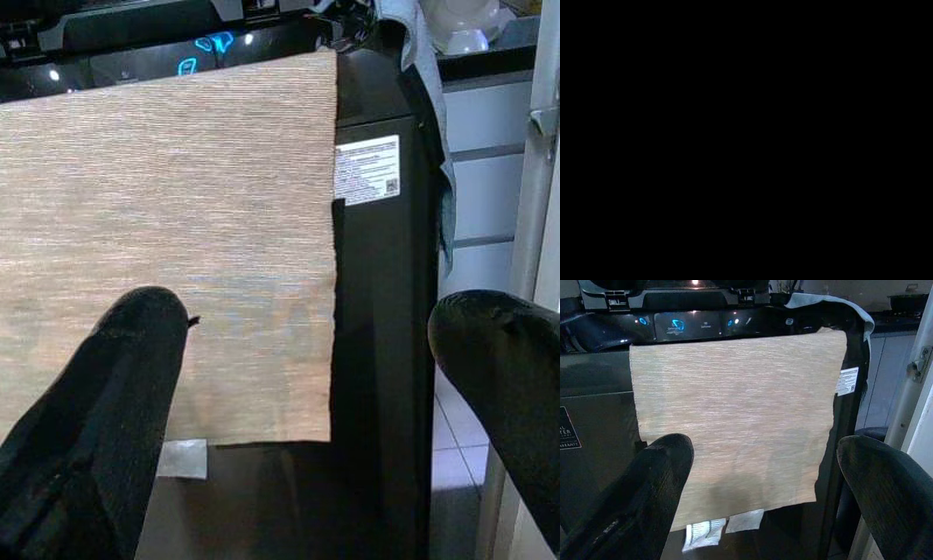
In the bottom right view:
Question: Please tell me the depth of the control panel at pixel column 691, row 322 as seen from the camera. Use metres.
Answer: ~0.612 m

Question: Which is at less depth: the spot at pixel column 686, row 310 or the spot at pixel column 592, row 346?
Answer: the spot at pixel column 592, row 346

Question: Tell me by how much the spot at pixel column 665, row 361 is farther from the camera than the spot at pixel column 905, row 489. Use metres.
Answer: ~0.204 m

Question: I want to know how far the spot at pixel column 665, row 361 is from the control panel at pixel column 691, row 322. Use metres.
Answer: ~0.397 m

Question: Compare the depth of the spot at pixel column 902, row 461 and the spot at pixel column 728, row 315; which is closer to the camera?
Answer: the spot at pixel column 902, row 461

